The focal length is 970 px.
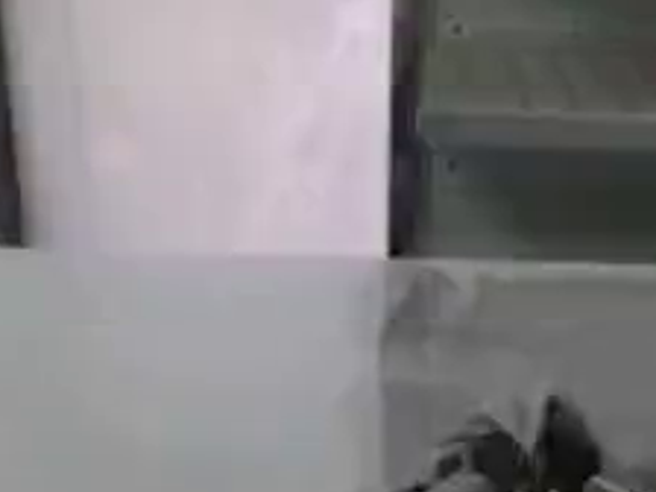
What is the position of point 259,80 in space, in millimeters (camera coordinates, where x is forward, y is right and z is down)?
(1630, -108, -275)

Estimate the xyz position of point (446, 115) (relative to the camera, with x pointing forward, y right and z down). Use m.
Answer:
(0.996, 0.125, -0.135)

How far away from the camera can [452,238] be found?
1436 mm

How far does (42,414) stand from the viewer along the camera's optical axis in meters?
0.375

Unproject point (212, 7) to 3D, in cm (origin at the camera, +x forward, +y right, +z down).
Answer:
(159.8, -18.1, -38.7)

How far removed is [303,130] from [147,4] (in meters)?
0.320

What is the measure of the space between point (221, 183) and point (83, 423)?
1.357 m

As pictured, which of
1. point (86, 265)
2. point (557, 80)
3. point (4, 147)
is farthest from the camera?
point (4, 147)

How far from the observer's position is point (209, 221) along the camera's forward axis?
1.744 m

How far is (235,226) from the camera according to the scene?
1.737 metres

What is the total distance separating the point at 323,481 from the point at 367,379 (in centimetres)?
6.7

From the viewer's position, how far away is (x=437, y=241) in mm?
1440

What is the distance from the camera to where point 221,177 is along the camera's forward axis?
1.708 metres

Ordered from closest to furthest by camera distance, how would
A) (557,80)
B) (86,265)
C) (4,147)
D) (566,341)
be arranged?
(566,341) → (86,265) → (557,80) → (4,147)

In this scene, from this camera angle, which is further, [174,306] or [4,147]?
[4,147]

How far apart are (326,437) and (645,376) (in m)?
0.135

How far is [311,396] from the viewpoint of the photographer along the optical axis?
380 mm

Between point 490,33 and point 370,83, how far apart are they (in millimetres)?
293

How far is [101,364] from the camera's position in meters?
0.408

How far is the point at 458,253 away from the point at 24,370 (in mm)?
1084

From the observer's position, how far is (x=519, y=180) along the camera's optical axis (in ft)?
4.560

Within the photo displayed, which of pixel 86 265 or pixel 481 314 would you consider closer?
pixel 481 314
